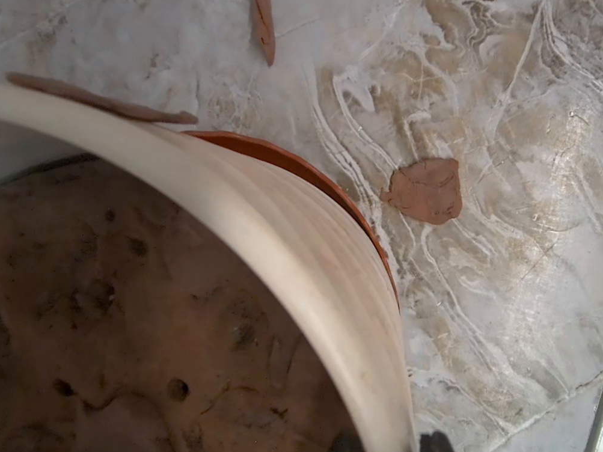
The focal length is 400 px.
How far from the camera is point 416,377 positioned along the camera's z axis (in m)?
0.247

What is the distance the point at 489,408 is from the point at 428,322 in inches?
2.60

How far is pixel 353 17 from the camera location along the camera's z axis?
0.791ft

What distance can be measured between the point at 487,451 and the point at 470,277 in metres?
0.107

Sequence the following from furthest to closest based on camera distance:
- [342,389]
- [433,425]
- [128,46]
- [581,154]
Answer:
[128,46] → [433,425] → [581,154] → [342,389]

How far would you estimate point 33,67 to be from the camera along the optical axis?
28.9cm

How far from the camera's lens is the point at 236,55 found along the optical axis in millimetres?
260

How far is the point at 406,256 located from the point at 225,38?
16.5cm

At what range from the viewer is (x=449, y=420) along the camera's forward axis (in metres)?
0.245

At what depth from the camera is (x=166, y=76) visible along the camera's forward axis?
27.1cm

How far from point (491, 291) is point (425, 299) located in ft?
0.136

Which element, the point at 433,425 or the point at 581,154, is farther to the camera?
the point at 433,425

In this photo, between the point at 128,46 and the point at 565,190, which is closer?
the point at 565,190

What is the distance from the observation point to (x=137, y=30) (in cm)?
27.2

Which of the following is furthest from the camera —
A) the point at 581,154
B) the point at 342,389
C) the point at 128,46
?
the point at 128,46

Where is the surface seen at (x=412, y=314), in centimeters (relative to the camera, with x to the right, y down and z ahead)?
(7.1, 5.3, 24.6)

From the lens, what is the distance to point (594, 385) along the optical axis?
22.2 cm

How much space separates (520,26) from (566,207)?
10.6cm

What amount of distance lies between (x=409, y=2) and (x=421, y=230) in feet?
0.423

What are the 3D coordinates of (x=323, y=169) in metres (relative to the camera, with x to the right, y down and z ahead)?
(0.016, -0.032, 0.250)

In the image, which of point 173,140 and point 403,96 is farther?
point 403,96

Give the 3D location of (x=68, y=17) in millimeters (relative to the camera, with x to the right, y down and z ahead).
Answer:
(-133, -117, 282)

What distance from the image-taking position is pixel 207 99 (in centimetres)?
26.6
